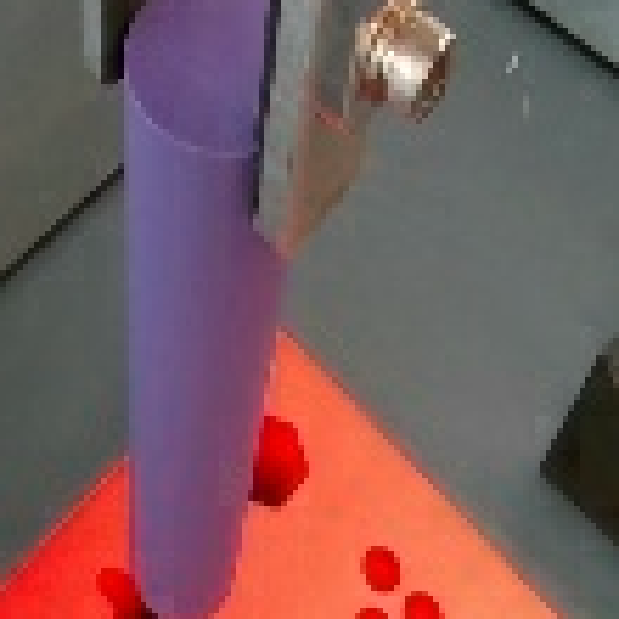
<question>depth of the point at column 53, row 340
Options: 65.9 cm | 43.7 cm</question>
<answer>43.7 cm</answer>
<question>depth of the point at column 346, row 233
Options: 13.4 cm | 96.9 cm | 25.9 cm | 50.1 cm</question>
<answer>50.1 cm</answer>
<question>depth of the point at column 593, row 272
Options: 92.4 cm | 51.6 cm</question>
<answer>51.6 cm</answer>
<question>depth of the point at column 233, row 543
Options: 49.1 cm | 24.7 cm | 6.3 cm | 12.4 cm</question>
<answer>24.7 cm</answer>
